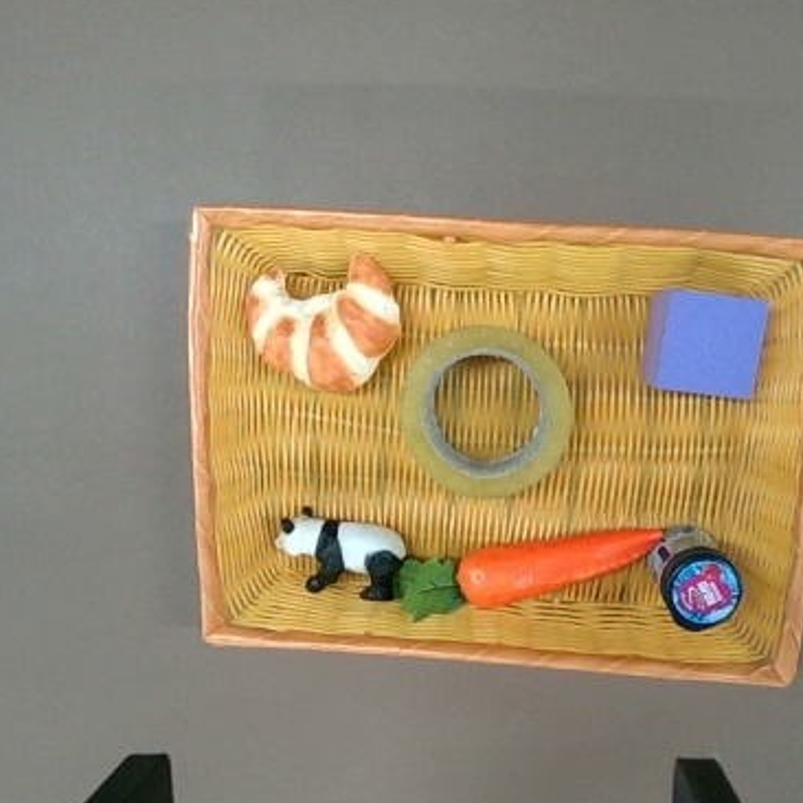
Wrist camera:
The true width of the tape is 111mm.
The direct distance between the croissant toy at (330, 336) and the tape at (505, 477) works out to 148mm.
